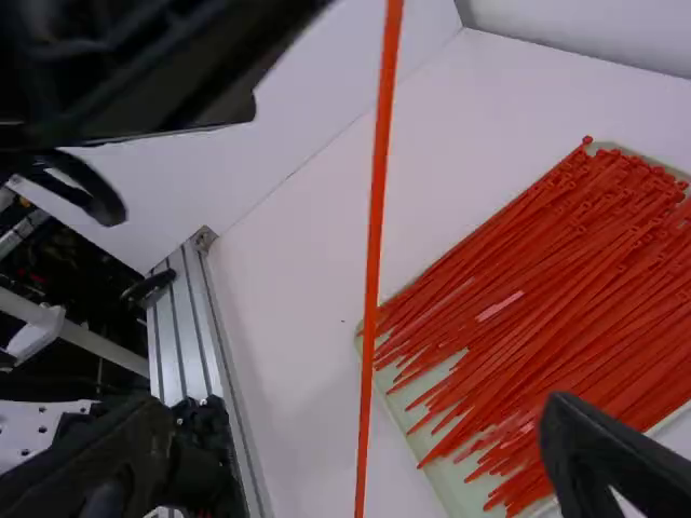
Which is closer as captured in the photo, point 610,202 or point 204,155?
point 610,202

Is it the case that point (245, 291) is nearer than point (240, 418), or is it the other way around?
point (240, 418)

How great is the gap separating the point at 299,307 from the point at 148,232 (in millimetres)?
367

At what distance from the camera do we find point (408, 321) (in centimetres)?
49.0

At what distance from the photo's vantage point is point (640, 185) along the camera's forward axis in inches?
16.99

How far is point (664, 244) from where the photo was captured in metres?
0.39

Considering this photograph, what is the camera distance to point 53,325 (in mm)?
973

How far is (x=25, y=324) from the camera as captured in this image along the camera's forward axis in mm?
1043

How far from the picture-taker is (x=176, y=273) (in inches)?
30.24

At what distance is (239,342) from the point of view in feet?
2.06

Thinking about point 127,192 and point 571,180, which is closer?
point 571,180

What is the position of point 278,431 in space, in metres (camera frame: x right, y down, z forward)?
(-0.082, 0.199, 0.503)

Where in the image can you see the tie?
[377,248]

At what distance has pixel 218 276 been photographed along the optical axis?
2.480 ft

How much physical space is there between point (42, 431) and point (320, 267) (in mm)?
382

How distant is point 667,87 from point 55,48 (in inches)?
24.41

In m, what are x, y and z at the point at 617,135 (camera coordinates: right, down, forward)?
(0.315, -0.150, 0.488)

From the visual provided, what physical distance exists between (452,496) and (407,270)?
0.853 feet
